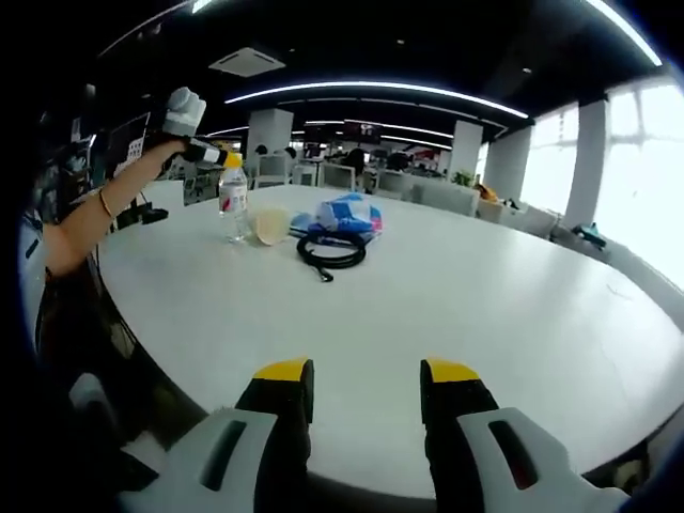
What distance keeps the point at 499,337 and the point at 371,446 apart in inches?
8.85

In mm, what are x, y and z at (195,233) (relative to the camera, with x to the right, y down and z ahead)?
(-404, -69, 443)

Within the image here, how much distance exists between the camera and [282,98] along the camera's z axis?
13.783 feet

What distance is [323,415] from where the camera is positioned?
0.482 feet

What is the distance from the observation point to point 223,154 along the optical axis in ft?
0.988

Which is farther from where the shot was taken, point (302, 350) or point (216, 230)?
point (216, 230)

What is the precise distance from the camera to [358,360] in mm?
208

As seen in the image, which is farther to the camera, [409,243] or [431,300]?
[409,243]

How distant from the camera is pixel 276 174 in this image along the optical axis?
3.165 m

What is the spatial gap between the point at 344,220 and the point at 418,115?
567.9cm

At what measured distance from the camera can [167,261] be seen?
0.309 metres

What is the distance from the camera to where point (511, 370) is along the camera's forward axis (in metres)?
0.198

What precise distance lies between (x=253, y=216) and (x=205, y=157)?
0.166 m

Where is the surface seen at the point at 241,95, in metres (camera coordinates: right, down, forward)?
(-2.726, -3.801, 3.583)

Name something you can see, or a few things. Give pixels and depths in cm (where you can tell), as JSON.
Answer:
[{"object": "blue plastic package", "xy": [344, 214], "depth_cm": 50.5}, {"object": "white table", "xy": [449, 289], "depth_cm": 36.1}, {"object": "coiled black cable", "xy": [331, 251]}]

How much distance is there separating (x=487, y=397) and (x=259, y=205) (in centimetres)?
84.7

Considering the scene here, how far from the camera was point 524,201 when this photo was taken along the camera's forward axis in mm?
3196

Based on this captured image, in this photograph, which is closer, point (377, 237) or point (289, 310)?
point (289, 310)
